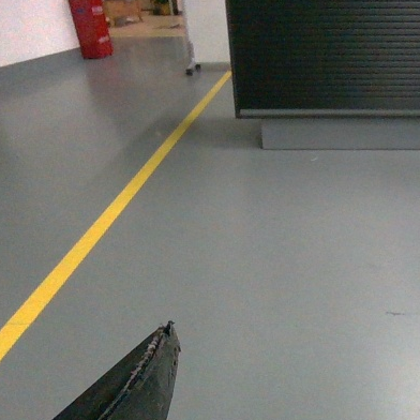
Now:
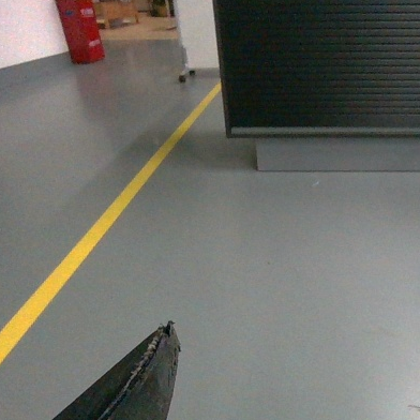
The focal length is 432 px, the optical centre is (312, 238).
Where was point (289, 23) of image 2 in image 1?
[293, 16]
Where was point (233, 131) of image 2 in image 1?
[241, 112]
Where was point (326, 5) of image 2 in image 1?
[324, 1]
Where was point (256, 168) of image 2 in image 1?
[261, 147]
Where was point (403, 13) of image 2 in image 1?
[391, 8]
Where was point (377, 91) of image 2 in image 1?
[369, 77]
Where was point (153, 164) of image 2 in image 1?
[166, 148]
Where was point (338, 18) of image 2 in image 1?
[335, 13]
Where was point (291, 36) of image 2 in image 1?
[294, 29]
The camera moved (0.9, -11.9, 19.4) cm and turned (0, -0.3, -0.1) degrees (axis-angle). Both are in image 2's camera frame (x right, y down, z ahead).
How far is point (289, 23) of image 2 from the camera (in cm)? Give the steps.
Same point in image 1: (293, 16)
Lens distortion: small
Without the rotation = (293, 16) rotated by (0, 0.3, 0.1) degrees = (296, 16)
Shift in x = 296 - 289 = 7 px, too small to triangulate
Depth by eye: about 130.8 cm
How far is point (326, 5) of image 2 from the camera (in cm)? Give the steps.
Same point in image 1: (324, 1)
Lens distortion: small
Without the rotation = (324, 1) rotated by (0, 0.3, 0.1) degrees = (327, 1)
Shift in y = 1 - 5 = -4 px, too small to triangulate
Depth by eye: about 128.3 cm
